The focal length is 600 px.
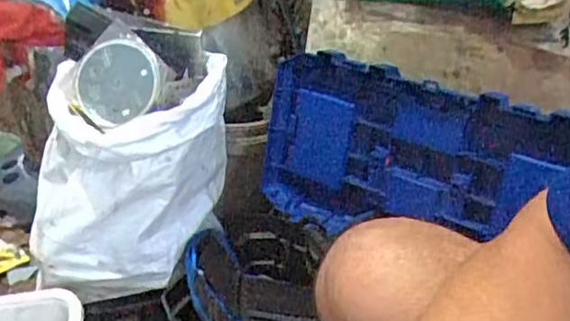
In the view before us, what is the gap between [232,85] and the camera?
970mm

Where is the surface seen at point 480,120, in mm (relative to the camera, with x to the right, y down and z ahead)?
(253, -52, 771)

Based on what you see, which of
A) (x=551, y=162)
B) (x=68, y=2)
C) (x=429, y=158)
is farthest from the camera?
(x=68, y=2)

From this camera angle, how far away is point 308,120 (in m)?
0.903

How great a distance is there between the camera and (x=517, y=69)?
2.514 ft

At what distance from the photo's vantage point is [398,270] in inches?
17.26

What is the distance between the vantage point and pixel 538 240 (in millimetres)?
369

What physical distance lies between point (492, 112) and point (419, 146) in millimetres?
109

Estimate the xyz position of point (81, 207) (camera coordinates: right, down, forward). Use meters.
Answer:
(-0.260, 0.061, 0.762)

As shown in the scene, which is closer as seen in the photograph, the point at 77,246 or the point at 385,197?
the point at 77,246

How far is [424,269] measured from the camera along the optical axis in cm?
43.7

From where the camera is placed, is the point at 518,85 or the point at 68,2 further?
the point at 68,2

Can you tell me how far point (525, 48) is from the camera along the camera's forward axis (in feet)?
2.484

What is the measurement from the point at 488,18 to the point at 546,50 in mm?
84

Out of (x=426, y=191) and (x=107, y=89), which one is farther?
(x=426, y=191)

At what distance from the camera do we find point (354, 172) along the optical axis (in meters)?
0.882

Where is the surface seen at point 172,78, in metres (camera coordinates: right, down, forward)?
(-0.147, -0.107, 0.780)

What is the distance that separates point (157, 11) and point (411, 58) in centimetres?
38.0

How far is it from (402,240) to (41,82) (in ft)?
2.845

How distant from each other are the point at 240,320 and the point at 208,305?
0.053 m

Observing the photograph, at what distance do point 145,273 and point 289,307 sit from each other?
0.710 ft

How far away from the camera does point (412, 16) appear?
0.844 meters

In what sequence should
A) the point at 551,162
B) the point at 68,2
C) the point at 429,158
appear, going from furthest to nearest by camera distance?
the point at 68,2
the point at 429,158
the point at 551,162
